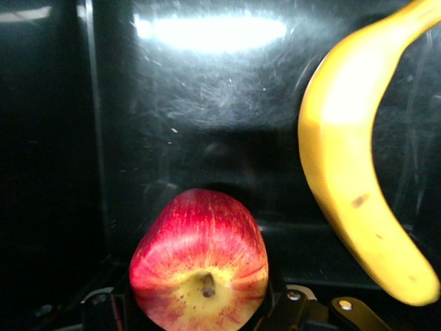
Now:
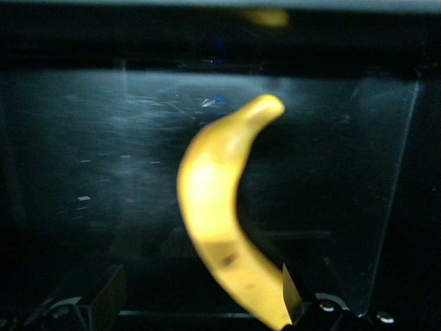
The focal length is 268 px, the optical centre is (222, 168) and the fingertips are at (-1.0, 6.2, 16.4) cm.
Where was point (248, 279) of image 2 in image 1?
[377, 229]
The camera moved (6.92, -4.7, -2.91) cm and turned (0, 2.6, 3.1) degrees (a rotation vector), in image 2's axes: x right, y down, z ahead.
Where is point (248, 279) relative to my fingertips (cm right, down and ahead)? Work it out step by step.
Same point in image 1: (377, 229)
Lens distortion: small
Corrected for the turn = (377, 229) rotated by (0, -2.6, -3.1) degrees = (364, 220)
Parallax in x = 364 - 248 = 116 px
Pixels from centre = 364 - 222 = 142 px
Depth = (focal length * move right - pixels from centre * move ahead) / parallax = (268 * 6.92 - 142 * (-2.91)) / 116 = (1854.56 - (-413.22)) / 116 = 2267.78 / 116 = 19.5 cm
Right of the camera = (x - centre x) * depth / focal length = (248 - 222) * 19.5 / 268 = 1.9 cm
Down from the camera = (y - centre y) * depth / focal length = (279 - 168) * 19.5 / 268 = 8.1 cm
From the fingertips = (right, down, depth) - fingertips = (1.9, 8.1, 19.5) - (-1.0, 6.2, 16.4) = (2.9, 1.9, 3.1) cm
Between the fingers? no
